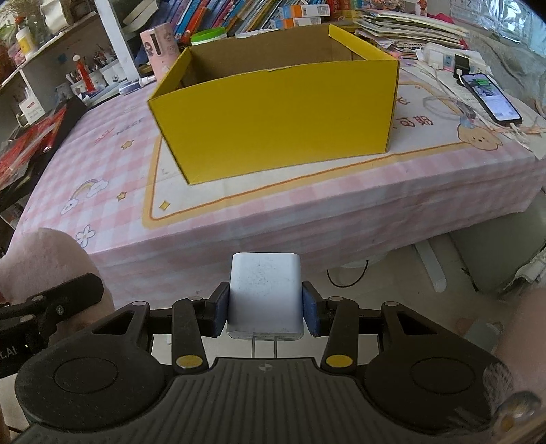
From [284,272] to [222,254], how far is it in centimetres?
17.7

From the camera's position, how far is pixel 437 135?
29.0 cm

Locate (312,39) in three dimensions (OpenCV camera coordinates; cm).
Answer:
(8.1, -30.9, 33.3)

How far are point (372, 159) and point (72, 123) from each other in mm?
814

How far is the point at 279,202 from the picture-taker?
26.1 centimetres

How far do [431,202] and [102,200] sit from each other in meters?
0.468

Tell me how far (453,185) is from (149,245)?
1.288 ft

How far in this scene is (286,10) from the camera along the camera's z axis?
550mm

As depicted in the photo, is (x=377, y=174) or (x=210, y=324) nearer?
(x=210, y=324)

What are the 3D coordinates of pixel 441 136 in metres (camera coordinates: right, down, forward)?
(0.260, -0.132, 0.288)

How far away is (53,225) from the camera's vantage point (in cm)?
31.7

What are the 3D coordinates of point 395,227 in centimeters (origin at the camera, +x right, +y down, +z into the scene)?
(18.5, 0.1, 32.3)

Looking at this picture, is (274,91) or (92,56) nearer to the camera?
(274,91)

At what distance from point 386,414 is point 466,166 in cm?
34.4

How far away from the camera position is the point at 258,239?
287 mm

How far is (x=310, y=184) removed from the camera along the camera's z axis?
268 mm

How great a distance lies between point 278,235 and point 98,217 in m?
0.248

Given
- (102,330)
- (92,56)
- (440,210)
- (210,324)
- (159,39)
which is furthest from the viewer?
(92,56)

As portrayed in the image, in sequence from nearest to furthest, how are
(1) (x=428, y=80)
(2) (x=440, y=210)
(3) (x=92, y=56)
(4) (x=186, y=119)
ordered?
(4) (x=186, y=119)
(2) (x=440, y=210)
(1) (x=428, y=80)
(3) (x=92, y=56)

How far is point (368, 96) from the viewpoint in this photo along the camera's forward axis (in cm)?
21.5

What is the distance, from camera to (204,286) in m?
0.358

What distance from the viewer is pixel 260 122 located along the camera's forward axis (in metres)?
0.235

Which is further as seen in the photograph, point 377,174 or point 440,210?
point 440,210
